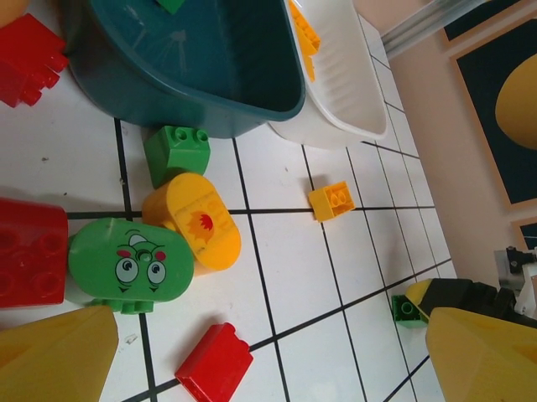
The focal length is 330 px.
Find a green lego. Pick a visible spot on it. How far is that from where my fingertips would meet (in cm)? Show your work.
Where the fingertips would meet: at (271, 323), depth ≈ 9.4 cm
Green lego: at (131, 265), depth ≈ 15.9 cm
Forward = object depth - fingertip depth = 15.9 - 9.4 = 6.5 cm
Right of the fingertips ≈ -6.7 cm
Down from the fingertips ≈ -0.4 cm
Total distance = √(forward² + right² + down²) = √(6.5² + (-6.7)² + (-0.4)²) = 9.3 cm
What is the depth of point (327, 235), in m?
0.34
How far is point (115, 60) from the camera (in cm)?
16.0
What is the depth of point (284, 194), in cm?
31.1
